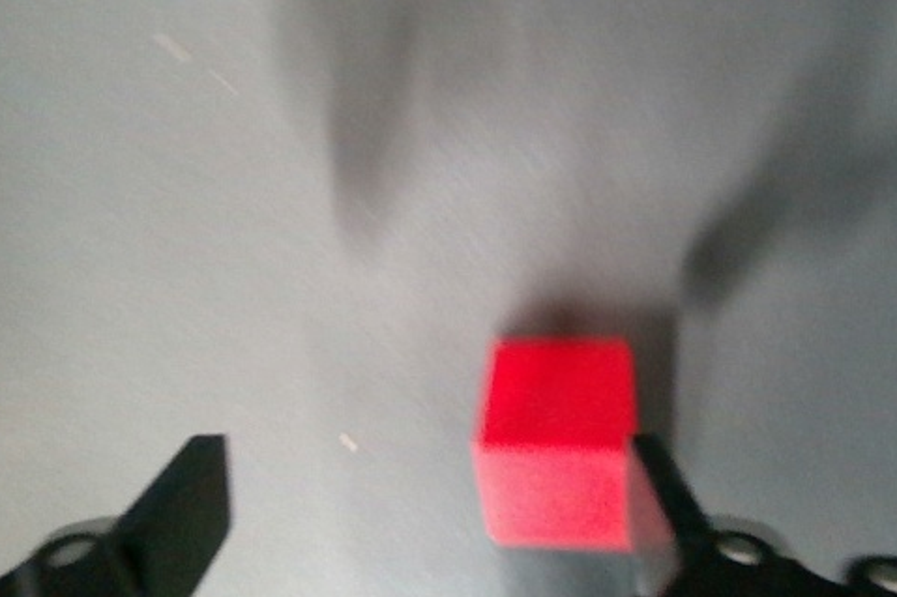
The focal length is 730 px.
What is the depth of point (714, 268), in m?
0.16
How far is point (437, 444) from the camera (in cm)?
20.5
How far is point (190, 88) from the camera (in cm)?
15.9
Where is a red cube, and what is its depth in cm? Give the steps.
Position in the image: (560, 408)
Endpoints: (555, 339), (555, 547)
Size in the image = 547 - 339 = 208 px
Physical size ≈ 4.7 cm
Distance = focal length × physical size / size in the image = 730 × 4.7 / 208 = 16.5 cm
